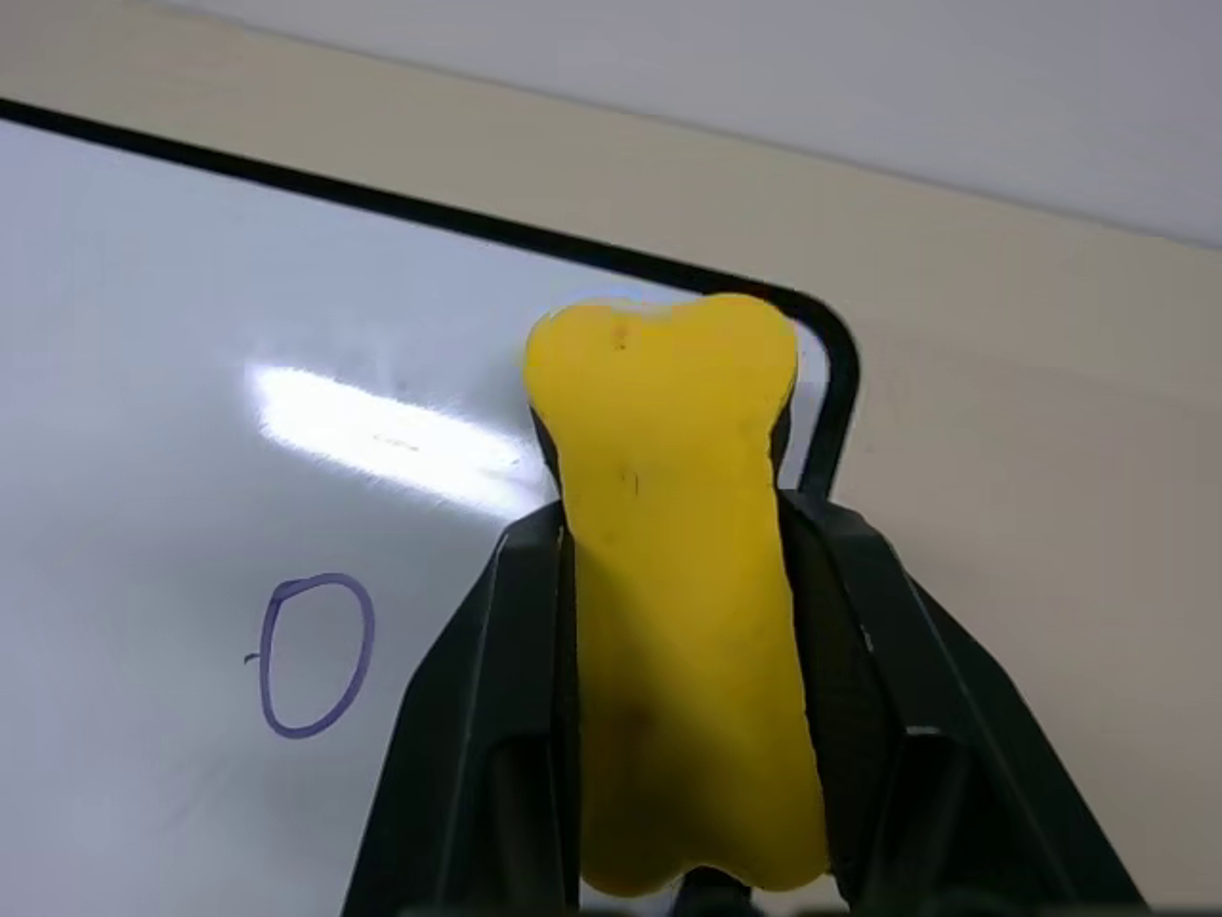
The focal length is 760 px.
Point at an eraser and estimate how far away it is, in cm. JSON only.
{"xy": [671, 574], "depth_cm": 8.6}
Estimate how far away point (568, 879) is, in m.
0.069
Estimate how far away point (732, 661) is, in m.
0.082
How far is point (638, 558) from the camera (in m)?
0.086
